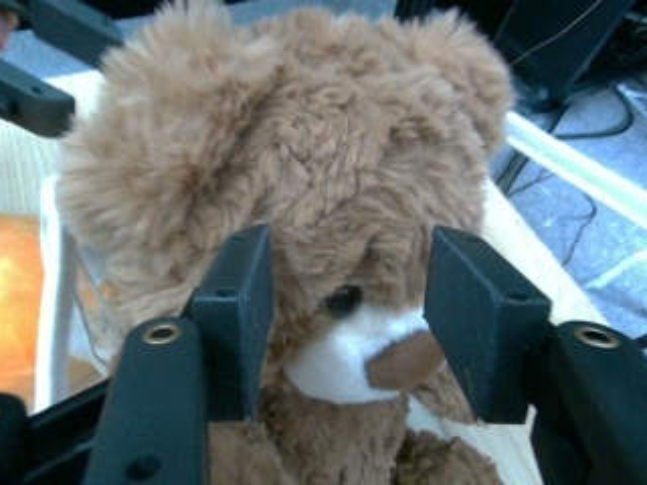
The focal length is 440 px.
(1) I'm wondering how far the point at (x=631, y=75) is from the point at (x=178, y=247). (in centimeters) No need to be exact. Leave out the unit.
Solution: 182
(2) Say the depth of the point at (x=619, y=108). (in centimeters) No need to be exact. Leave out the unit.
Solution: 155
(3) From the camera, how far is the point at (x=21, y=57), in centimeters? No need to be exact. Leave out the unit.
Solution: 120
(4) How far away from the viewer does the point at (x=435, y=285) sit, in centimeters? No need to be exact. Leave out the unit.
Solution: 10
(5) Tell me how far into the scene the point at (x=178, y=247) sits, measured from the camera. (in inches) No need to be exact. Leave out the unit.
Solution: 4
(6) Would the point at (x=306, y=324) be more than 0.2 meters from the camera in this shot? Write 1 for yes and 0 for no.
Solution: 0
